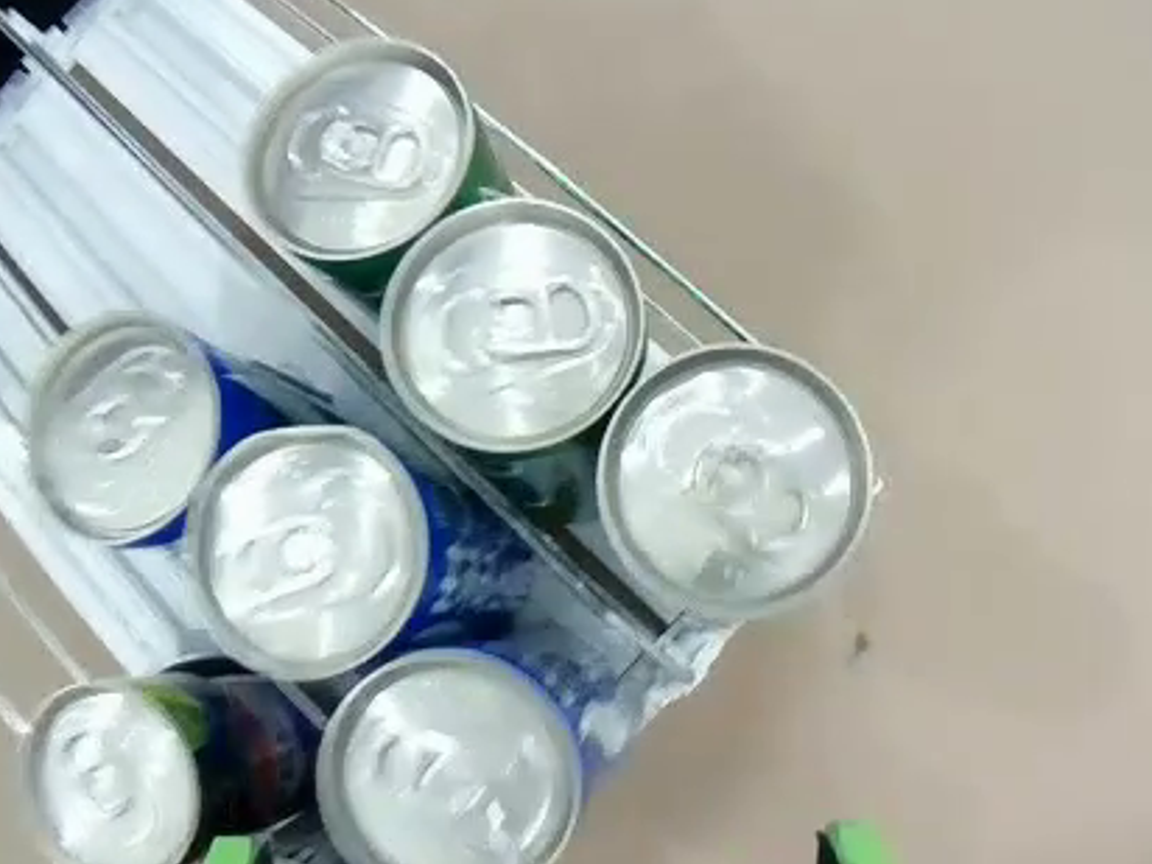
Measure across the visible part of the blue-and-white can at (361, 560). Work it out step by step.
Real size ~ 4.6 cm
Edge pixels: (327, 427), (386, 652)
Size in pixels = sqrt((386 - 327)**2 + (652 - 427)**2) = 233 px
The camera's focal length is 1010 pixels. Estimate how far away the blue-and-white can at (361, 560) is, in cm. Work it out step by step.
Distance from the camera = focal length * real size / size in pixels = 1010 * 4.6 / 233 = 19.9 cm
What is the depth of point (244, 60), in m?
0.352
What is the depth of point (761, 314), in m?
0.328
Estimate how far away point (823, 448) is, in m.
0.186
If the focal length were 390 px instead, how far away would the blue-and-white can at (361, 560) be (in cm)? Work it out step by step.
Distance from the camera = focal length * real size / size in pixels = 390 * 4.6 / 233 = 7.7 cm
